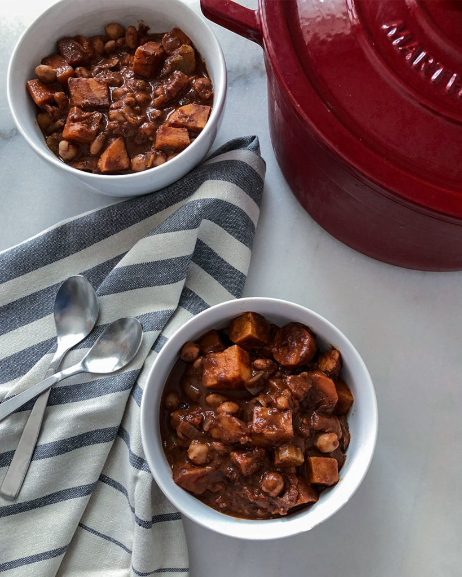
**Question:** dist the spoon bowl located at (x=114, y=346) to the white ceramic bowl located at (x=356, y=422)? Give it in centimetres.
**Answer:** 16.9 centimeters.

**Question:** How much distance separates the camera from the sweet potato cube located at (x=227, y=369)? Give it in centimetres.
**Answer:** 57.8 centimeters.

**Question:** Could you work out the distance between the spot at pixel (x=321, y=487) and the bowl rim located at (x=232, y=522)? Give it in centimetres.
**Answer:** 6.0 centimeters.

**Question:** Give the depth of the spoon bowl located at (x=114, y=346) relative to the camera. Give it in centimetres.
**Answer:** 62.8 centimeters.

**Question:** Compute the depth of the bowl rim located at (x=232, y=522) in camera coordinates. Give it in centimetres.
**Answer:** 58.0 centimeters.

**Question:** I want to know how far the white ceramic bowl located at (x=356, y=422) is from the camera. Give it in centimetres.
**Answer:** 59.0 centimeters.

